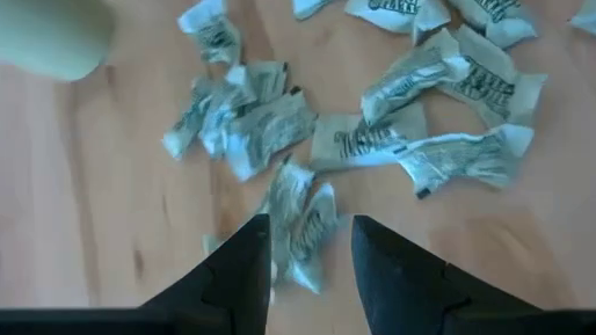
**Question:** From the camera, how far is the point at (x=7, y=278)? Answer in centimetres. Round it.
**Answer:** Roughly 27 cm from the viewpoint.

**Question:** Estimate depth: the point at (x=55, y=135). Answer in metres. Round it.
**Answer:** Looks like 0.29 m.

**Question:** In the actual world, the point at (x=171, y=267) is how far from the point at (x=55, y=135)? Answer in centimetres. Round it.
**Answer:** Close to 16 cm.

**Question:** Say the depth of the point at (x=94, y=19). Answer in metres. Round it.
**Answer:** 0.27 m from the camera.

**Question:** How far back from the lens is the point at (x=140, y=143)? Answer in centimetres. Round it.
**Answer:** About 25 cm from the camera.

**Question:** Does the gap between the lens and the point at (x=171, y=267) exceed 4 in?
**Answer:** yes

